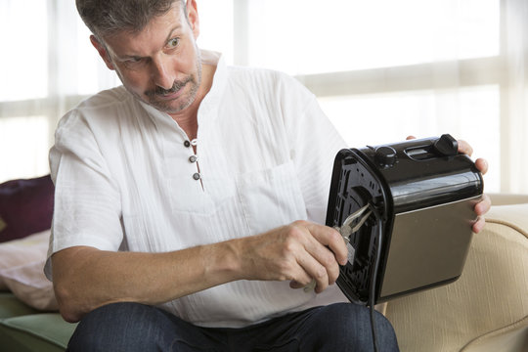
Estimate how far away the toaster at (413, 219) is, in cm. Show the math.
Edge pixels: (405, 141), (404, 295)
Real size ≈ 24.7 cm
Size in the image = √((405 − 404)² + (295 − 141)²) = 154 px
Focal length ≈ 510 px
Depth = focal length × real size / size in the image = 510 × 24.7 / 154 = 81.8 cm
